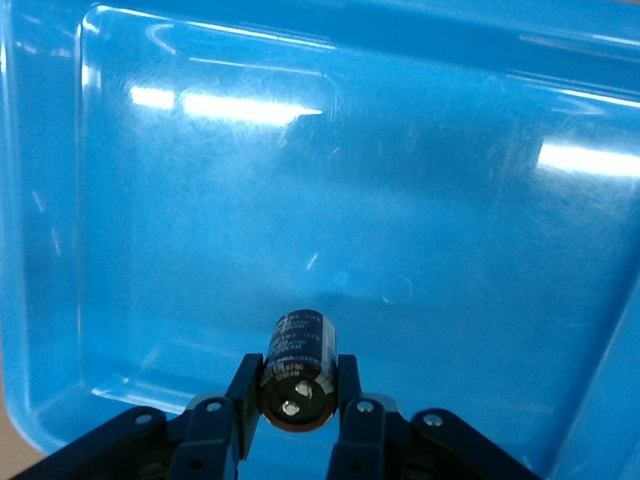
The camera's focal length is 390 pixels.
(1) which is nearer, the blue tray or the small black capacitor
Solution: small black capacitor
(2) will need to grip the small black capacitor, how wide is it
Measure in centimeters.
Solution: 2.7
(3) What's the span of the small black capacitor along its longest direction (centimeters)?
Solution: 4.8
